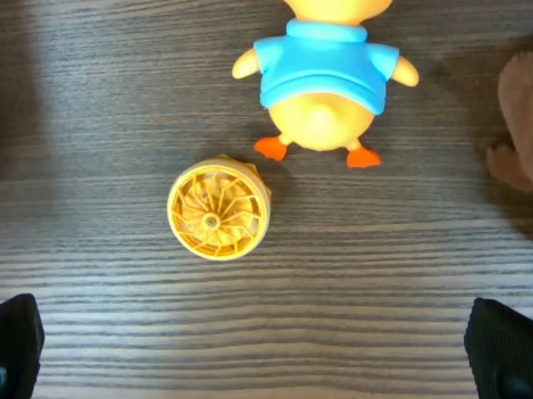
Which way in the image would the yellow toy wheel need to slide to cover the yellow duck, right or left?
right
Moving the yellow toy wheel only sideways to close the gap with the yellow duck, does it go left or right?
right
